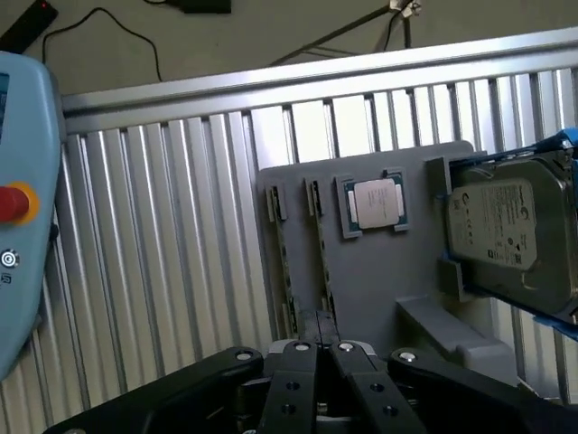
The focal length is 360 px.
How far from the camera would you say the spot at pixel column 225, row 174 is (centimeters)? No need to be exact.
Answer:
Around 35 centimeters
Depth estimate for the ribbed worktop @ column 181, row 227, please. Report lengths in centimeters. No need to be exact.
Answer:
Around 35 centimeters
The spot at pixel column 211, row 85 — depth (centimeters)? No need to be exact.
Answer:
Around 34 centimeters
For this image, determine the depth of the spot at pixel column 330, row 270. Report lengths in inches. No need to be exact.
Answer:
Around 13 inches
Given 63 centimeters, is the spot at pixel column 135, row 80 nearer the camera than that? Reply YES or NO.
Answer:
NO
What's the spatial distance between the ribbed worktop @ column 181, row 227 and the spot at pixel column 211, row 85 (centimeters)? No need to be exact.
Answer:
Around 14 centimeters
